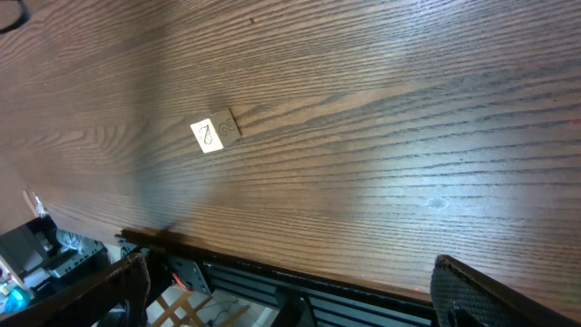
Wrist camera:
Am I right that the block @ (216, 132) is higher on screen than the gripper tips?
yes

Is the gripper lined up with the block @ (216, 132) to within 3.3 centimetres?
no

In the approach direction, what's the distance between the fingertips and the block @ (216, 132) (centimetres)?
~18.4 centimetres

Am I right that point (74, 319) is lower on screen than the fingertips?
yes

